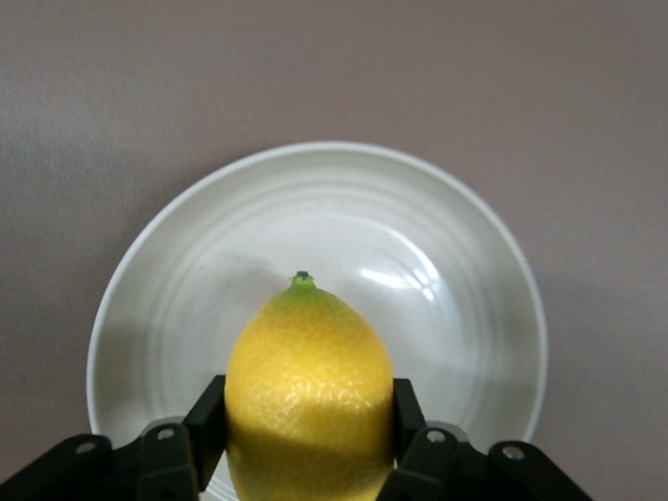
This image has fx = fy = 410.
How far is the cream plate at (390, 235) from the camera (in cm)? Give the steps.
Actual size: about 18.6 cm
Opposite edges: (106, 292), (539, 298)
Size in the image = sqrt((539 - 106)^2 + (298 - 292)^2) = 433 px
Distance from the camera = focal length * actual size / size in the image = 410 * 18.6 / 433 = 17.6 cm
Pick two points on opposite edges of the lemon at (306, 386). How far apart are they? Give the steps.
Actual size: about 5.8 cm
Opposite edges: (225, 386), (391, 386)
Size in the image = 391 - 225 = 166 px
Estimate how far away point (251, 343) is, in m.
0.140
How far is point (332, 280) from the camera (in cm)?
18.6
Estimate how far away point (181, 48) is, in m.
0.173
